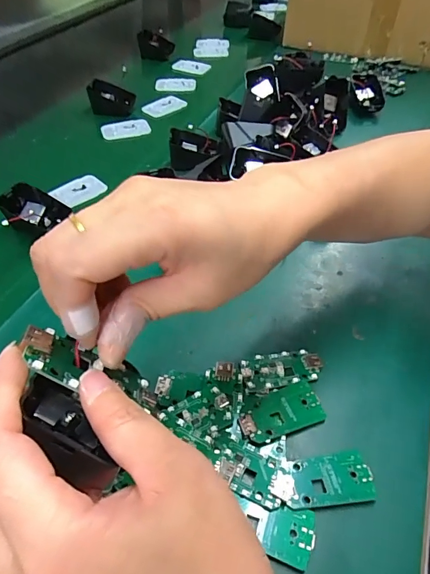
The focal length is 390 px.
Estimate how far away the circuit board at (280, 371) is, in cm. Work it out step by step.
Edges: (241, 377), (322, 364)
Actual size: about 6.5 cm
Apparent size = sqrt((322 - 241)^2 + (377 - 364)^2) = 82 px
Depth = focal length * actual size / apparent size = 390 * 6.5 / 82 = 30.9 cm
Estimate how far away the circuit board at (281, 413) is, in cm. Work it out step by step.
Edges: (239, 426), (317, 397)
Actual size: about 6.0 cm
Apparent size = sqrt((317 - 239)^2 + (426 - 397)^2) = 83 px
Depth = focal length * actual size / apparent size = 390 * 6.0 / 83 = 28.2 cm
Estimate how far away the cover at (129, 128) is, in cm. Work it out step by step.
Edges: (101, 133), (149, 125)
Actual size: about 7.2 cm
Apparent size = sqrt((149 - 101)^2 + (133 - 125)^2) = 49 px
Depth = focal length * actual size / apparent size = 390 * 7.2 / 49 = 57.3 cm
